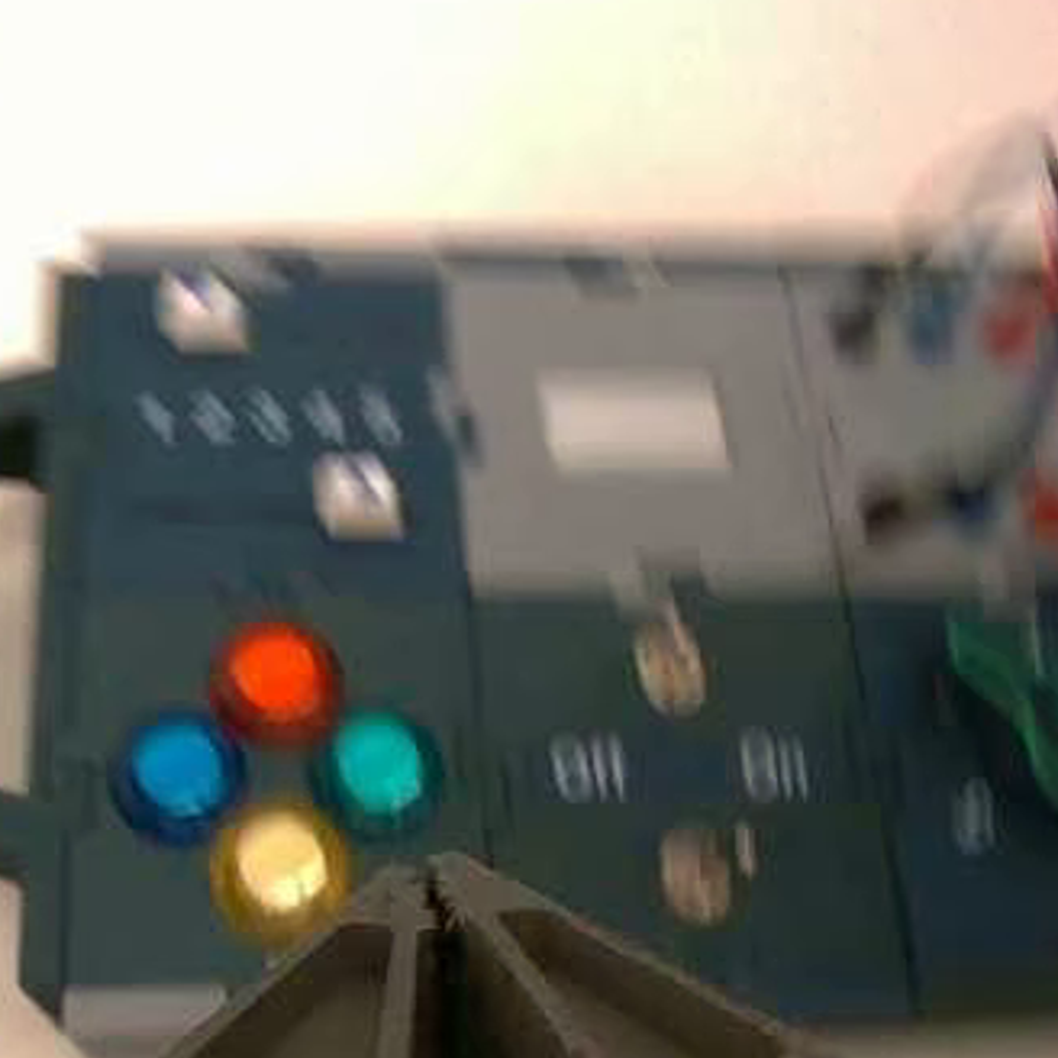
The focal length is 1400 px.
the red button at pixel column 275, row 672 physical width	3.0cm
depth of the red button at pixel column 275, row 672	33.4cm
